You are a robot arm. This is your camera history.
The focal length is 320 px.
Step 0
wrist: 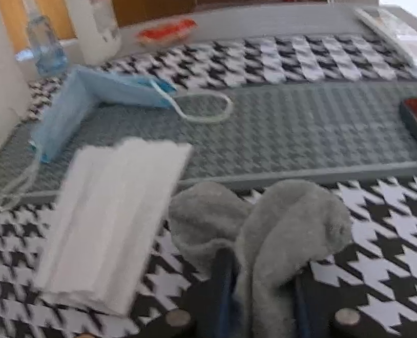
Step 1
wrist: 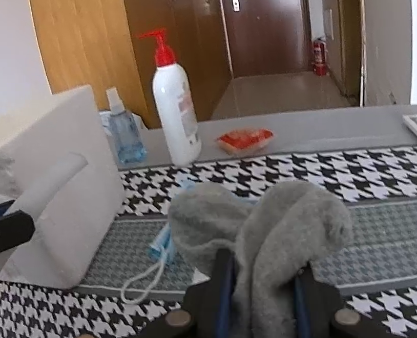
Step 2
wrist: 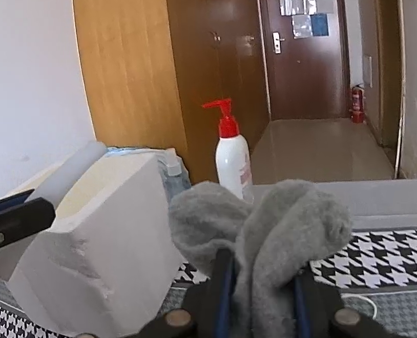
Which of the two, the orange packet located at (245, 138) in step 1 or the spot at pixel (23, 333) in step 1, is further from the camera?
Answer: orange packet located at (245, 138) in step 1
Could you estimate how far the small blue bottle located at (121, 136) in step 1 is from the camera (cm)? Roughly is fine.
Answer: 49
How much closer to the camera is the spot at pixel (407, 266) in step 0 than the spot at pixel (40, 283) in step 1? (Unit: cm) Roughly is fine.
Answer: 17
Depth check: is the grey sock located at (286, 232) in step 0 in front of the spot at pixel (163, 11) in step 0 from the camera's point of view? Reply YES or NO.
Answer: YES.
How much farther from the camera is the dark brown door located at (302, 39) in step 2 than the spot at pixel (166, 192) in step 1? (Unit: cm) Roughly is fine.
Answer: 302
